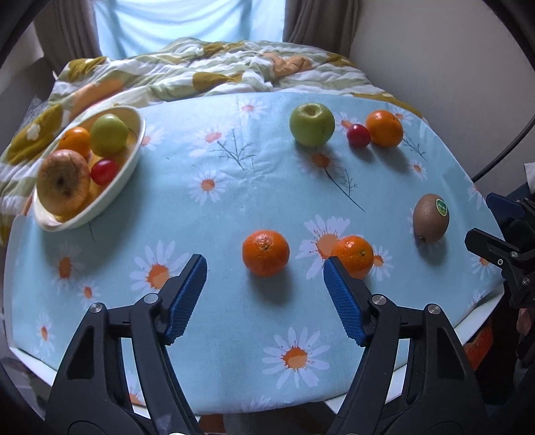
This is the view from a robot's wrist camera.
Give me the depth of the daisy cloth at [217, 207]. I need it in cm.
Roughly 19.1 centimeters.
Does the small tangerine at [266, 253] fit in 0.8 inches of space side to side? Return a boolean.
false
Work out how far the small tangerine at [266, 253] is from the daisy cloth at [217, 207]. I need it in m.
Estimated: 0.074 meters.
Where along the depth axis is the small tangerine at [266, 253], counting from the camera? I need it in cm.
The small tangerine at [266, 253] sits about 14.2 centimeters away.
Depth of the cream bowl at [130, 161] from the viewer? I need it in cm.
The depth is 17.0 centimeters.
